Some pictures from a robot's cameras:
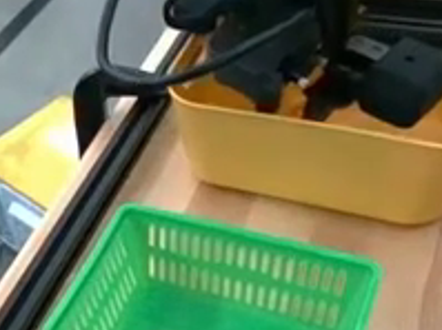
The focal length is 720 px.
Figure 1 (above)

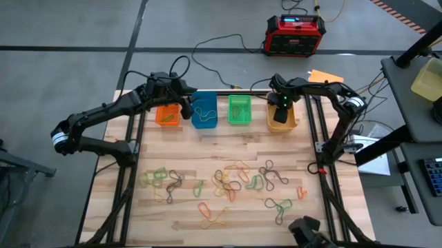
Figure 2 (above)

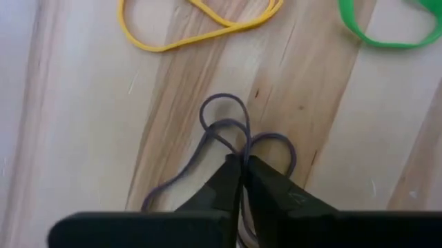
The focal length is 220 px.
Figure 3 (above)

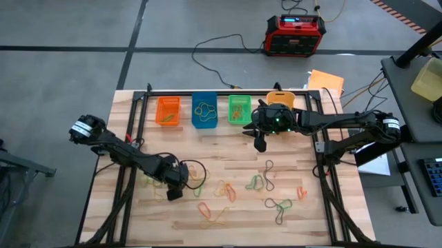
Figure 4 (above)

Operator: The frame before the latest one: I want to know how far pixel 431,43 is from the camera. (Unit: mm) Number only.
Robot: 102
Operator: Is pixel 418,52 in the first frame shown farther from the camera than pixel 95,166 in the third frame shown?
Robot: yes
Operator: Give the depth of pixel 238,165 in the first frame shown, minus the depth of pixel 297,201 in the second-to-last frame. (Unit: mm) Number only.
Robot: 440
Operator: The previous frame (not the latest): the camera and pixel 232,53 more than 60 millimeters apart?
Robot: yes
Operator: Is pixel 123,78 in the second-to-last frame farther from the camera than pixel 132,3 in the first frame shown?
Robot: no
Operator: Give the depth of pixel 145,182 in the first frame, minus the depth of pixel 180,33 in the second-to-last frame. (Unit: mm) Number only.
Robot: 437
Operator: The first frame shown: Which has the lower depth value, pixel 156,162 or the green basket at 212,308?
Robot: green basket at 212,308
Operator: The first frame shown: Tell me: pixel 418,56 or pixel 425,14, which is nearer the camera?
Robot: pixel 418,56
